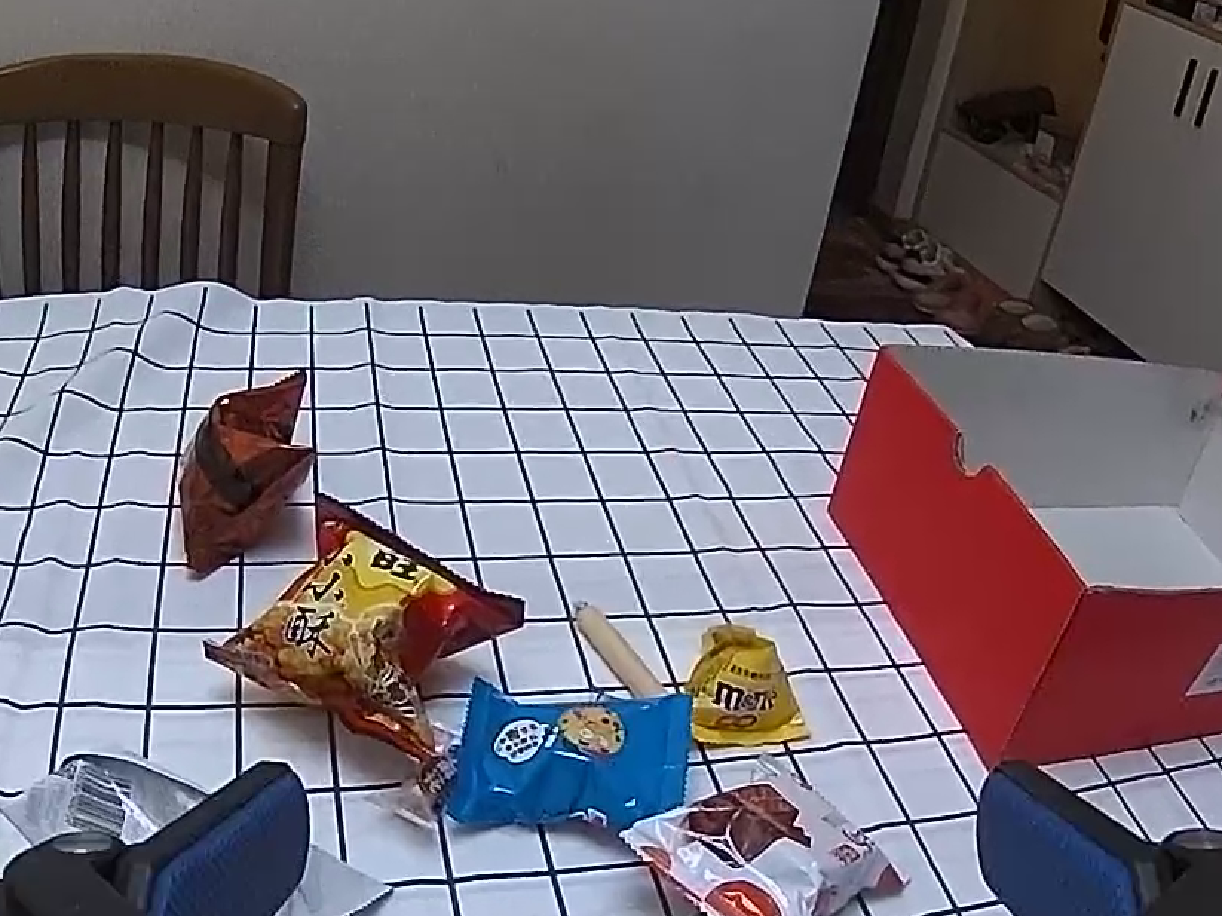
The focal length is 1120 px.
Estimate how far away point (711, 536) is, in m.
0.594
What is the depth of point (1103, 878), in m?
0.106
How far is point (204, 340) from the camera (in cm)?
66.9
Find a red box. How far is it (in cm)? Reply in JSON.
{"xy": [1114, 554], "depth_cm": 64.7}
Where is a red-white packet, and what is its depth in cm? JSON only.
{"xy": [768, 855], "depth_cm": 36.9}
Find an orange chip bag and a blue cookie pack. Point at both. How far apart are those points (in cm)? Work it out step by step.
Orange chip bag: at (371, 615), depth: about 41.0 cm
Blue cookie pack: at (611, 762), depth: about 40.6 cm
Difference across the image: about 10.5 cm
Depth difference = 41.0 - 40.6 = 0.4 cm
Total distance = sqrt(difference across the image^2 + depth difference^2) = sqrt(10.5^2 + 0.4^2) = 10.5 cm
